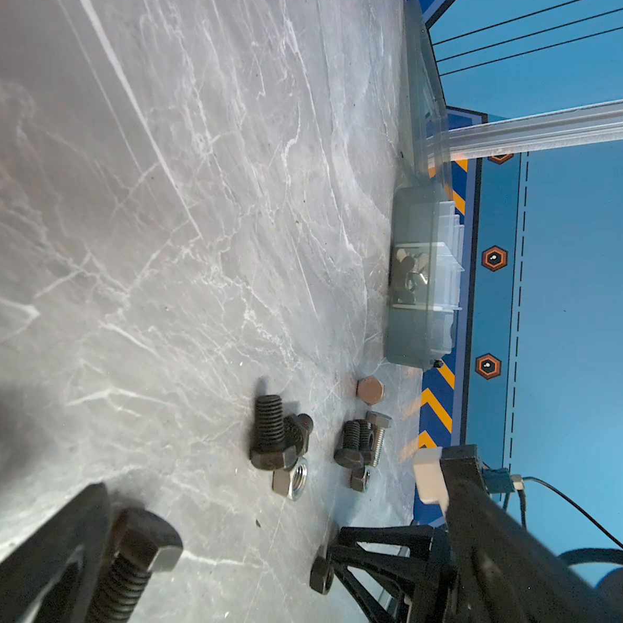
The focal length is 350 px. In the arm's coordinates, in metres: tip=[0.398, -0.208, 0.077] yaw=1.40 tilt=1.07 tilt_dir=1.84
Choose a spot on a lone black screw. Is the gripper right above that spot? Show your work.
Lone black screw: pixel (138, 560)
Spot straight below the gripper: (125, 446)
Gap right in the image ≈ -0.008 m (measured in the arm's xy plane; from this camera angle, the point appears right of the landing spot)
Gap up in the image ≈ -0.028 m
Image right, in the arm's axes = (cos(yaw), sin(yaw)) = (cos(1.40), sin(1.40)) = (0.170, 0.985)
Image up, in the arm's axes = (-sin(yaw), cos(yaw)) = (-0.985, 0.170)
Move = gap right · image right + gap up · image up = -0.008 · (0.170, 0.985) + (-0.028) · (-0.985, 0.170) = (0.026, -0.013) m
Goal = tip + move = (0.398, -0.208) + (0.026, -0.013) = (0.424, -0.221) m
Distance to move = √(0.026² + (-0.013)²) = 0.029 m
Lined up (within 0.02 m)? 0.029 ≥ 0.02, so no
